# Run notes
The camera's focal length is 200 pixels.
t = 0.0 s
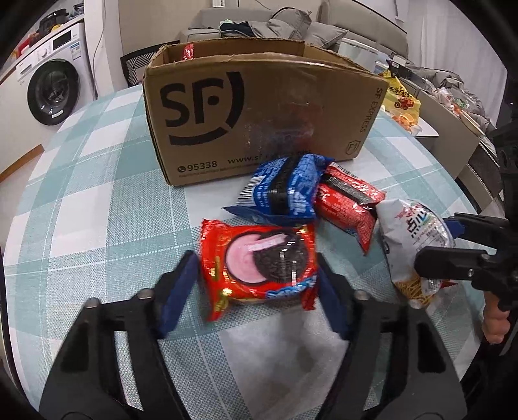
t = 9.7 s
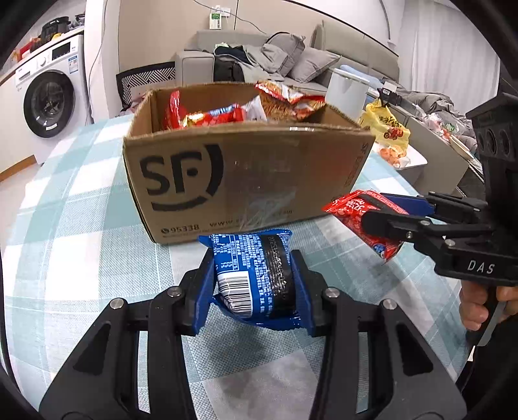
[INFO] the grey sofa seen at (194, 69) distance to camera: 88.8cm.
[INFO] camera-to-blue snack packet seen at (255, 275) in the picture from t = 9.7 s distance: 11.1cm.
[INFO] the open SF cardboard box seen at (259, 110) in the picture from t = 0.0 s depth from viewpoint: 13.2cm.
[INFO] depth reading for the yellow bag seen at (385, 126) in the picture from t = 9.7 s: 62.3cm.
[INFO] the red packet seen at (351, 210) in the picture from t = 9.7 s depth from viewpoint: 15.5cm.
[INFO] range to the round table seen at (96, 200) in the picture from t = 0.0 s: 15.4cm.
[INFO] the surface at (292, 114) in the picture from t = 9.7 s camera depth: 21.1cm.
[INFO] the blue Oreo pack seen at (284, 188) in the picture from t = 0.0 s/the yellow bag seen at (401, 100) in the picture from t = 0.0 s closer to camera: The blue Oreo pack.
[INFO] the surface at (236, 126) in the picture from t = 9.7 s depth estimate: 11.6cm.
